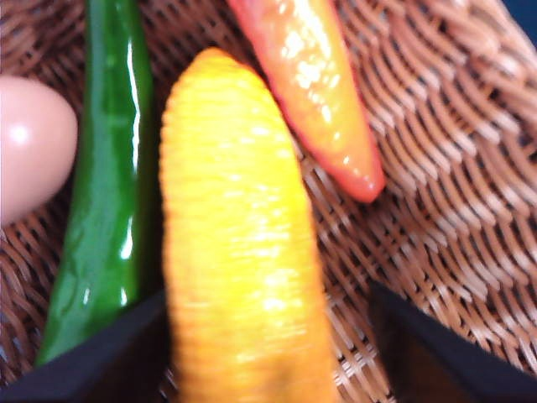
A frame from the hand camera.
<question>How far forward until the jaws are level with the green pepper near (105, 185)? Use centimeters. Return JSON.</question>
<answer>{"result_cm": 0.8}</answer>
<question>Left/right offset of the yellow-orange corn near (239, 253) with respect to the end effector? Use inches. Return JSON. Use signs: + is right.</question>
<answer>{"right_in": -0.4}</answer>
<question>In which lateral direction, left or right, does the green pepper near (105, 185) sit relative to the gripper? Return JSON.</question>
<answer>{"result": "left"}</answer>
